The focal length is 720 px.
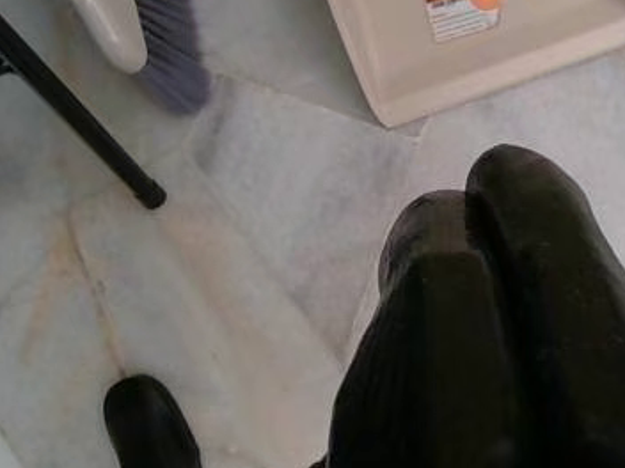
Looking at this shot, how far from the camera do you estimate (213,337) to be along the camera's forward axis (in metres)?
0.704

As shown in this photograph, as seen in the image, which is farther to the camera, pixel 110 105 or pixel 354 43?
pixel 110 105

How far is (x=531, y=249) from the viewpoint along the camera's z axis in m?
0.068

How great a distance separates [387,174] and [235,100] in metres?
0.167

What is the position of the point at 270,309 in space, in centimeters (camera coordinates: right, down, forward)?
(-3.7, 7.1, 69.0)

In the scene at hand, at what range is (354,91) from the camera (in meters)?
0.674

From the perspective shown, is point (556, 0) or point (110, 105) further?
point (110, 105)

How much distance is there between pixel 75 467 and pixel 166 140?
0.329m

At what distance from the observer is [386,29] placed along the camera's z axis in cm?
65.9

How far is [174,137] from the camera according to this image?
720 millimetres

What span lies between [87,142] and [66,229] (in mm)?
143

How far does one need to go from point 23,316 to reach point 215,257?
20.7 cm

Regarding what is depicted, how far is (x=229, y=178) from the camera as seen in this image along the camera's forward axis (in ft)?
2.310

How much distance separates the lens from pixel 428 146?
0.654 m

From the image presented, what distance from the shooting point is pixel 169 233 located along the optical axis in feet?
2.356

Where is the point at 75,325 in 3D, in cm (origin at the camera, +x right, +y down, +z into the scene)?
(-22.8, 8.9, 74.1)

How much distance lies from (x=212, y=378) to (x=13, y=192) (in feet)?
0.909

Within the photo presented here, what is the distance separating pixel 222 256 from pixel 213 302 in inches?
1.76

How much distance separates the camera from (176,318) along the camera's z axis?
0.714 m

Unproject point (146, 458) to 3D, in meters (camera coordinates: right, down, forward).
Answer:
(-0.147, 0.202, 0.680)
